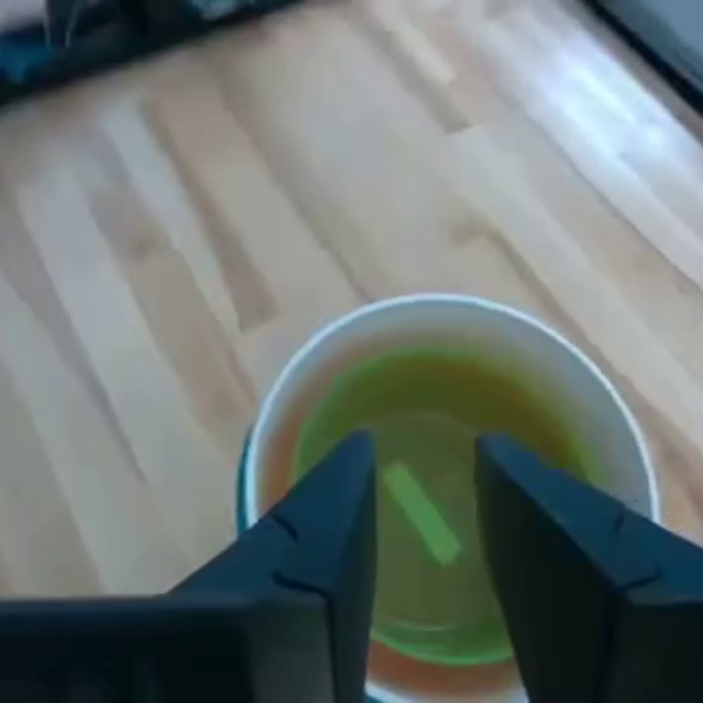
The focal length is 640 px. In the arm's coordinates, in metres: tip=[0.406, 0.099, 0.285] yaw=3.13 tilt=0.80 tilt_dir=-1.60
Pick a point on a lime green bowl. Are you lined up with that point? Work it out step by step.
Lime green bowl: at (430, 496)
Spot straight below the gripper: (401, 571)
Gap right in the image ≈ 0.013 m
Gap up in the image ≈ 0.031 m
Image right, in the arm's axes = (cos(yaw), sin(yaw)) = (cos(3.13), sin(3.13)) = (-1.000, 0.012)
Image up, in the arm's axes = (-sin(yaw), cos(yaw)) = (-0.012, -1.000)
Move = gap right × image right + gap up × image up = 0.013 × (-1.000, 0.012) + 0.031 × (-0.012, -1.000) = (-0.013, -0.031) m
Goal = tip + move = (0.406, 0.099) + (-0.013, -0.031) = (0.393, 0.068) m
Distance to move = √((-0.013)² + (-0.031)²) = 0.034 m
Lined up (within 0.02 m)? 0.034 ≥ 0.02, so no
